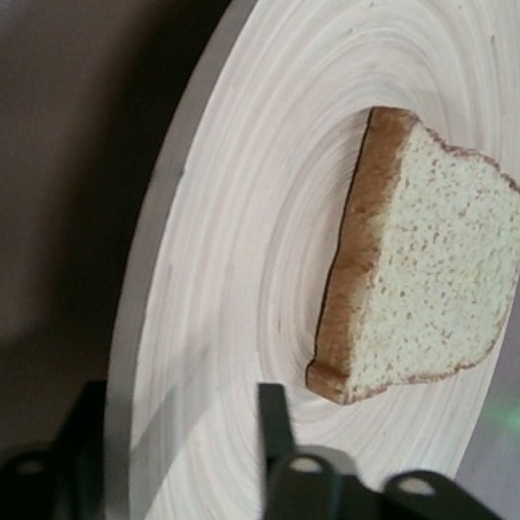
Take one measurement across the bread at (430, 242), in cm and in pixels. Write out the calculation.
Real size ≈ 10.7 cm
Edges: (396, 386), (454, 146)
Size in pixels = sqrt((454 - 396)^2 + (386 - 146)^2) = 247 px
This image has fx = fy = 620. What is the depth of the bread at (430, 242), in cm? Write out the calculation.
Distance = focal length * real size / size in pixels = 620 * 10.7 / 247 = 26.9 cm
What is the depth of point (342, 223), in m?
0.249
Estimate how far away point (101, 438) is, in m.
0.148
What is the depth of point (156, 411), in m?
0.140
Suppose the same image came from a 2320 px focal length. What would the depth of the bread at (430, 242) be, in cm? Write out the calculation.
Distance = focal length * real size / size in pixels = 2320 * 10.7 / 247 = 100.5 cm
